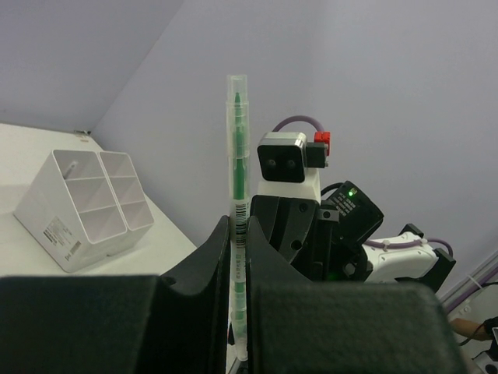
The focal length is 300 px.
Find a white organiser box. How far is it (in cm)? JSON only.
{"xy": [106, 213], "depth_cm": 53.0}
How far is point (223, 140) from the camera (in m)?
0.847
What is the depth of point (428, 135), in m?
0.721
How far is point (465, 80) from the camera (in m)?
0.698
